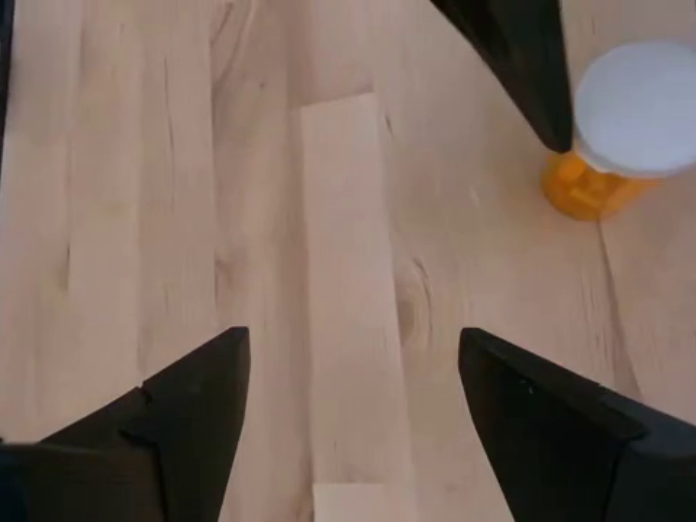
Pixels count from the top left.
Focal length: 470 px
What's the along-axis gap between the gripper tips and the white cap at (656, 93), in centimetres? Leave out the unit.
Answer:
6.3
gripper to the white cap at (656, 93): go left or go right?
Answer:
right
